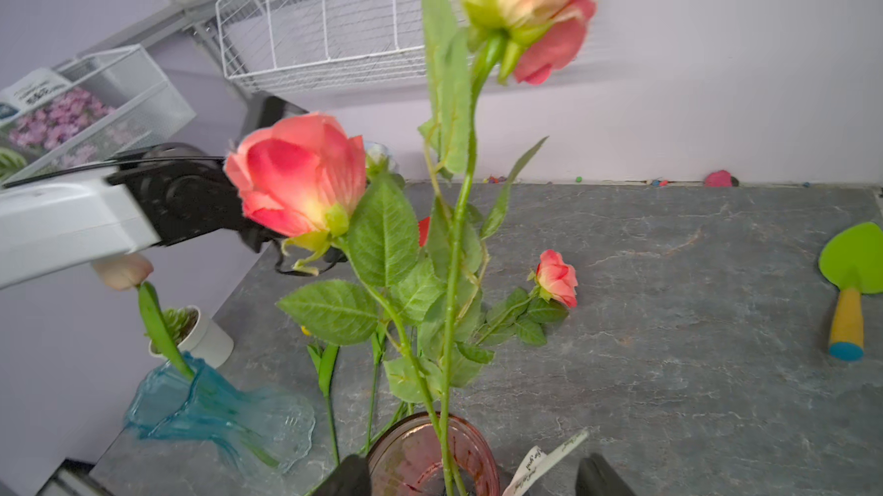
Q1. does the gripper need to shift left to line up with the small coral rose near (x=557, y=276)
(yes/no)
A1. No.

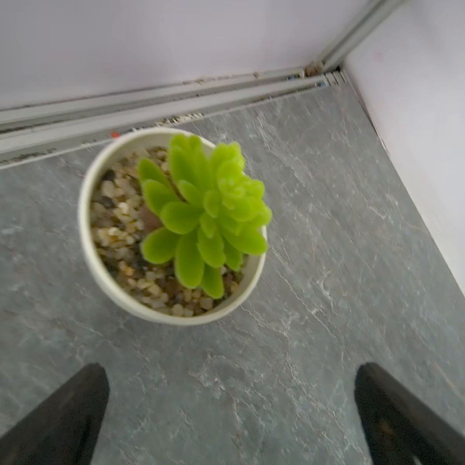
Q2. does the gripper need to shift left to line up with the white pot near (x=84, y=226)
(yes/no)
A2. Yes.

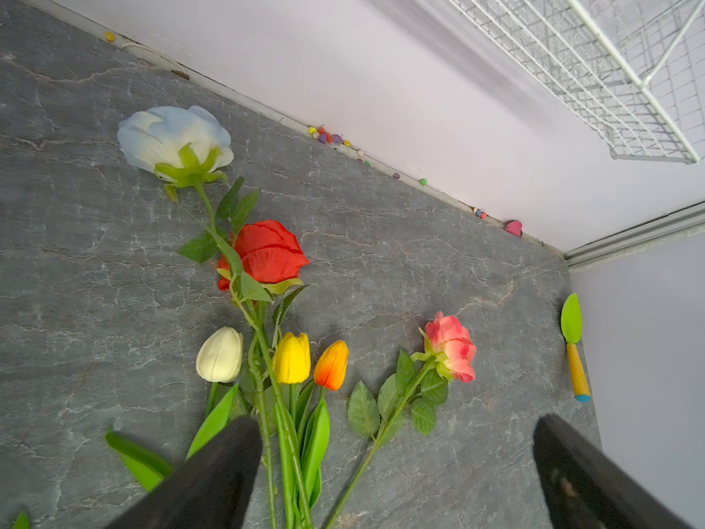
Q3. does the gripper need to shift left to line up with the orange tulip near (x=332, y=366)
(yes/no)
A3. Yes.

